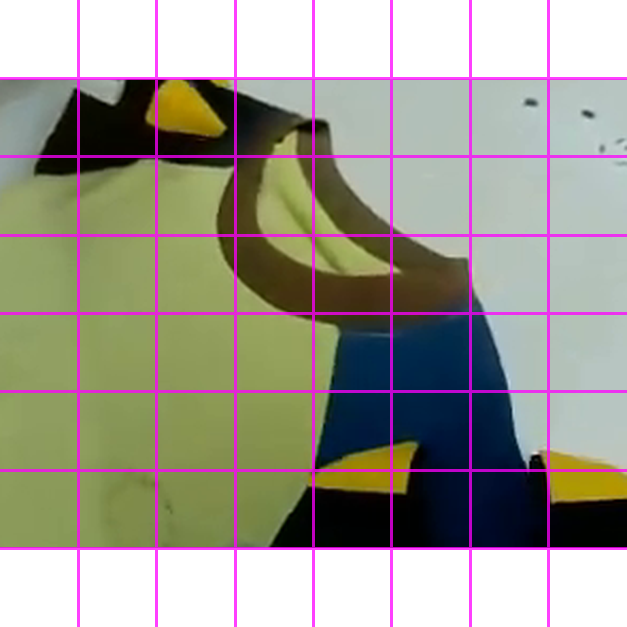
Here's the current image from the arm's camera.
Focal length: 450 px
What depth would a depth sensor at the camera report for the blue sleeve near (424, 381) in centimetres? 13.3 centimeters
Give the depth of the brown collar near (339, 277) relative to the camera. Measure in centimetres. 16.3 centimeters
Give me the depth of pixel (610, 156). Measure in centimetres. 17.0 centimeters
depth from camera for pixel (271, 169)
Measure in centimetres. 20.8 centimeters
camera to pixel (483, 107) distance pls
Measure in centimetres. 21.0 centimeters
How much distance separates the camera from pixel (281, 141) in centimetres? 21.9 centimeters
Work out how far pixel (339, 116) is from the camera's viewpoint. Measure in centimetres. 23.2 centimeters
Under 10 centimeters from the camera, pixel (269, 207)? No
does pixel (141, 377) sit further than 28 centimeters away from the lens No
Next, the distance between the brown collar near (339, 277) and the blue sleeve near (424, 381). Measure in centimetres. 5.1 centimeters
